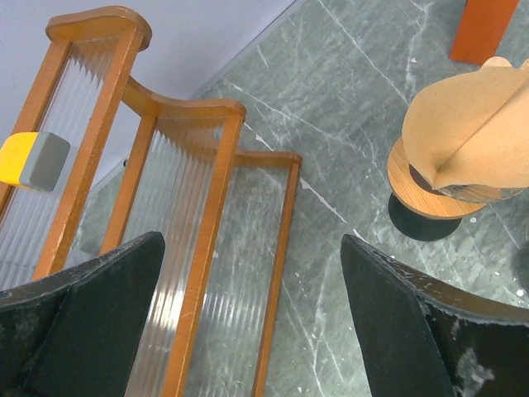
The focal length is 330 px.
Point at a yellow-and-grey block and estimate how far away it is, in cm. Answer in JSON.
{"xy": [31, 156], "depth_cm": 23.7}
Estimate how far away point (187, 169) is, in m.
0.39
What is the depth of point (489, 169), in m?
0.25
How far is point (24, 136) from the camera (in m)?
0.25
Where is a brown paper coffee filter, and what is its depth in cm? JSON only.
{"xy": [465, 128], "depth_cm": 26.5}
